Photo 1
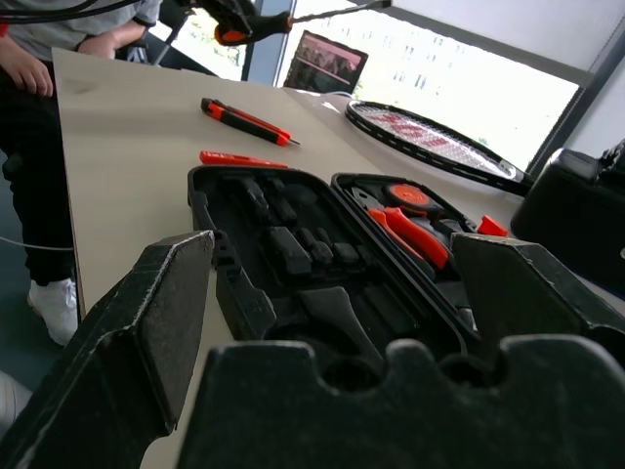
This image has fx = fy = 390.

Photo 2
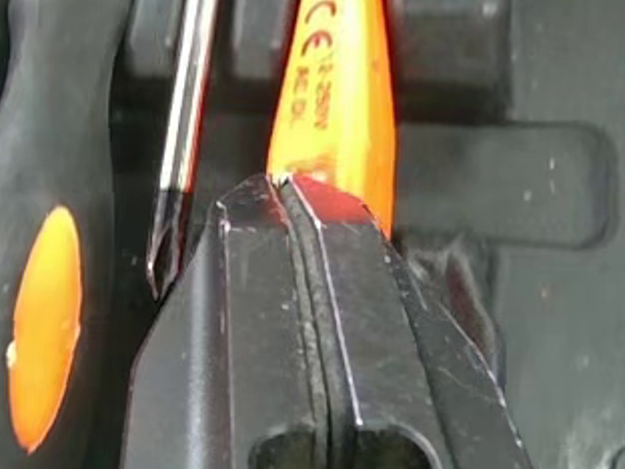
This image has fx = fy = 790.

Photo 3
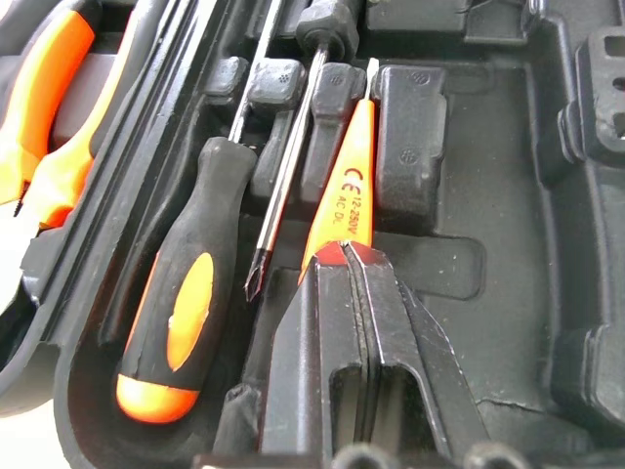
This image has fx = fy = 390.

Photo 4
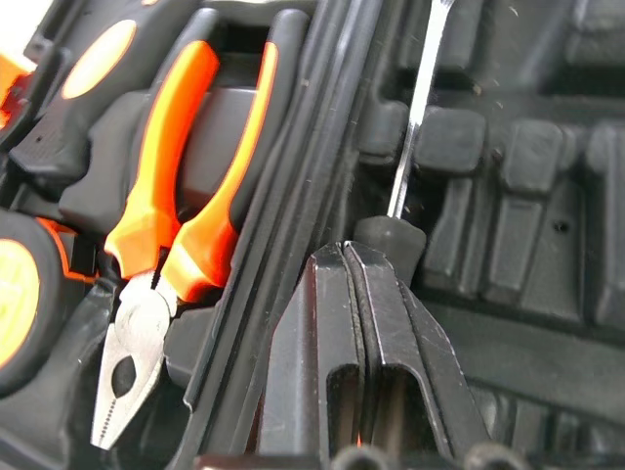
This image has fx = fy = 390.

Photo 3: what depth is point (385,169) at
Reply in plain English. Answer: Point (385,169) appears at a camera distance of 111 millimetres.
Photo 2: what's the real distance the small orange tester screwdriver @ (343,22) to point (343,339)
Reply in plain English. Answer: Going straight from the small orange tester screwdriver @ (343,22) to point (343,339) covers 53 millimetres.
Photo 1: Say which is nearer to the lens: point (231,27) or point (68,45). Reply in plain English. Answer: Of point (231,27) and point (68,45), the one in front from the camera's view is point (231,27).
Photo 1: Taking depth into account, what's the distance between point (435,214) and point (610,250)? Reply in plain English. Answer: The vector from point (435,214) to point (610,250) has a length of 180 millimetres.
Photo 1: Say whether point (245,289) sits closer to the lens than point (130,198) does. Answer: yes
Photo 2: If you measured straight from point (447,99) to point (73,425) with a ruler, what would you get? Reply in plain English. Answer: The actual distance between point (447,99) and point (73,425) is close to 70 millimetres.
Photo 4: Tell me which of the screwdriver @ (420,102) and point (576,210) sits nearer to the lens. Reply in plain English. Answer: Measured from the camera, the closer of the screwdriver @ (420,102) and point (576,210) is point (576,210).
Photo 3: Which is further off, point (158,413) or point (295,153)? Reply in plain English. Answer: Of the pair point (158,413) and point (295,153), the one farther out is point (295,153).
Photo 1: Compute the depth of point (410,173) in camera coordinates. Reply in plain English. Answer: The z-distance from the camera to point (410,173) is 539 millimetres.
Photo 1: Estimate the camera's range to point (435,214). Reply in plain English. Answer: The depth of point (435,214) is 397 millimetres.
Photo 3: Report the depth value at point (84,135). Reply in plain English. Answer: Seen from the camera, point (84,135) lies at a depth of 130 millimetres.
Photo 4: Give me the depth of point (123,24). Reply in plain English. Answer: Relative to the camera, point (123,24) sits at a depth of 150 millimetres.
